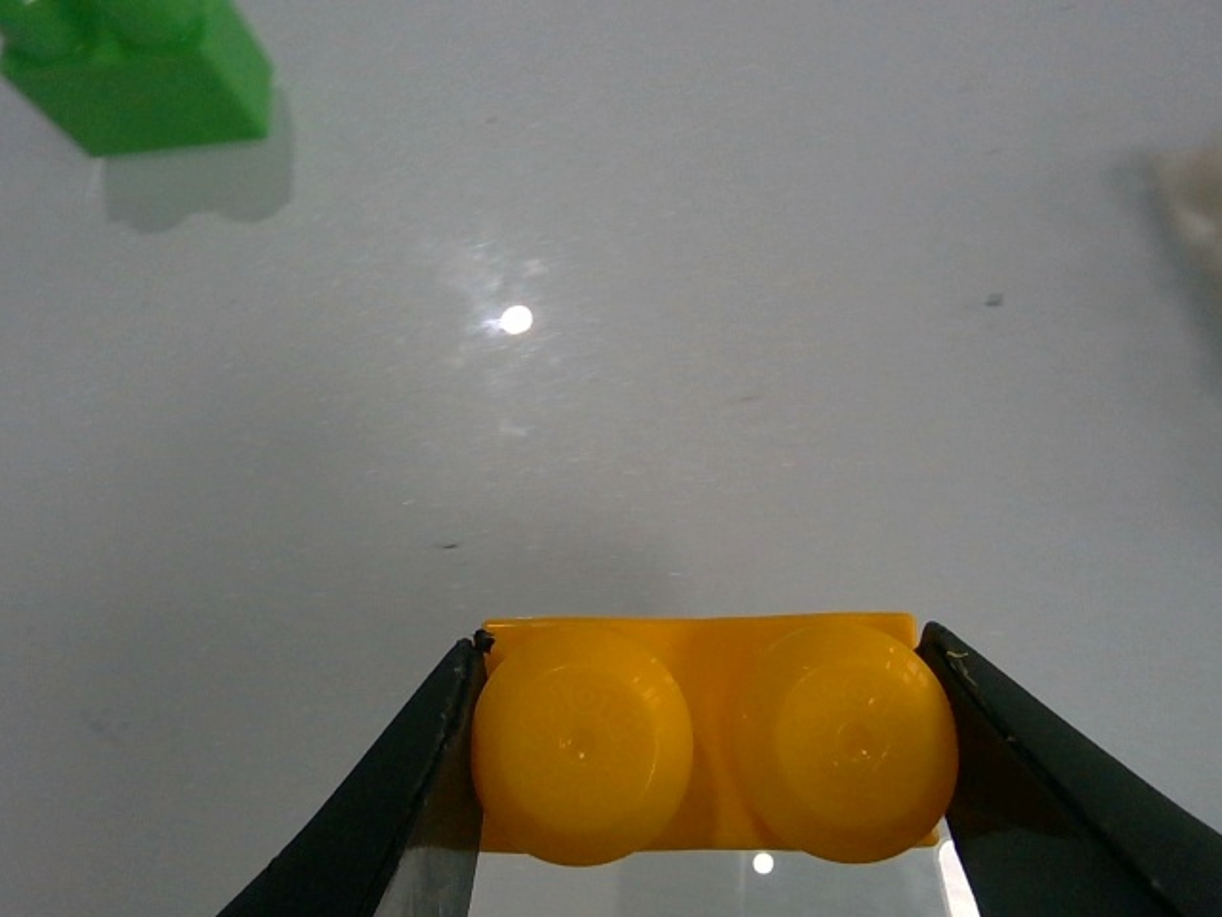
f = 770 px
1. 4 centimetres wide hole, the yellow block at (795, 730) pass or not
Yes.
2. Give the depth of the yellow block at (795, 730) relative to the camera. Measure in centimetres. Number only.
8.6
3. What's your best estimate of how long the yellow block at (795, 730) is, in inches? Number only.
2.1
